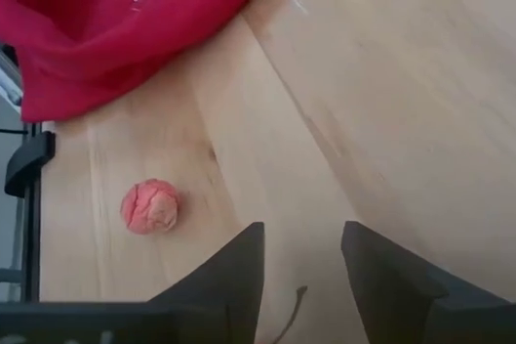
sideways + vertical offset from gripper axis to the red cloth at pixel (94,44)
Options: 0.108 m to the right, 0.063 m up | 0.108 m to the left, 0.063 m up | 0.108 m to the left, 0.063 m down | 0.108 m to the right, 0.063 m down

0.108 m to the left, 0.063 m up

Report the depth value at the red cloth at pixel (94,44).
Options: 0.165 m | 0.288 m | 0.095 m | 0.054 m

0.165 m

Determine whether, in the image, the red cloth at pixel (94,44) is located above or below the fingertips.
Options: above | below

above

